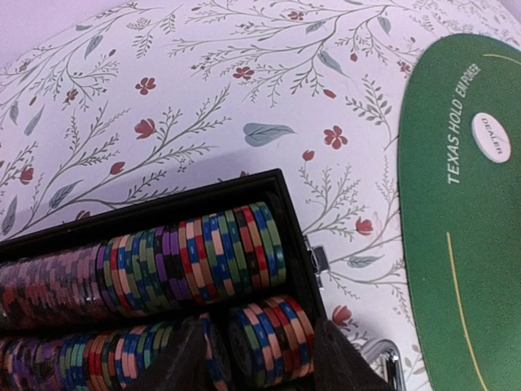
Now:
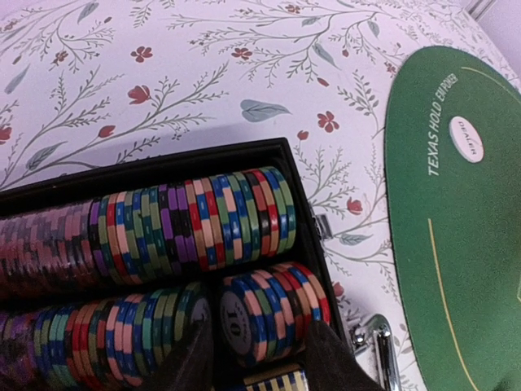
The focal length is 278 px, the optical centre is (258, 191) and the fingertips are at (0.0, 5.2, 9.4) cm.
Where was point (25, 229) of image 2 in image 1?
[45, 272]
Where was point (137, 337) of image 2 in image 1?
[141, 365]
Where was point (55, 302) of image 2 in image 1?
[76, 331]
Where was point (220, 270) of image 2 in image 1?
[217, 303]
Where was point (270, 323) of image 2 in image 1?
[258, 357]
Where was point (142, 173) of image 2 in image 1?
[142, 215]
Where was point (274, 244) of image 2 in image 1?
[265, 281]
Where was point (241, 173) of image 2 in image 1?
[232, 213]
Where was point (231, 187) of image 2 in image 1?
[220, 230]
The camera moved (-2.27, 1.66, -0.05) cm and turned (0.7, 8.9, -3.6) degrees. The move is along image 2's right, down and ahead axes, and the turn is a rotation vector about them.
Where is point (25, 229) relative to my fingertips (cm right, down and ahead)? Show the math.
Match in image 1: (45, 272)
Lens distortion: too large to triangulate
Depth ≈ 8.3 cm
Right of the camera ≈ -9.2 cm
Down from the camera ≈ 1.5 cm
From the fingertips = (right, down, depth) − fingertips = (-9.2, 1.5, 8.3) − (0.0, 5.2, 9.4) = (-9.2, -3.7, -1.1) cm
Between the fingers? no
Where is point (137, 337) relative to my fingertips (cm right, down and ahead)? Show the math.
Match in image 1: (141, 365)
Lens distortion: too large to triangulate
Depth ≈ 8.1 cm
Right of the camera ≈ -4.1 cm
Down from the camera ≈ 5.0 cm
From the fingertips = (right, down, depth) − fingertips = (-4.1, 5.0, 8.1) − (0.0, 5.2, 9.4) = (-4.1, -0.2, -1.3) cm
Between the fingers? maybe
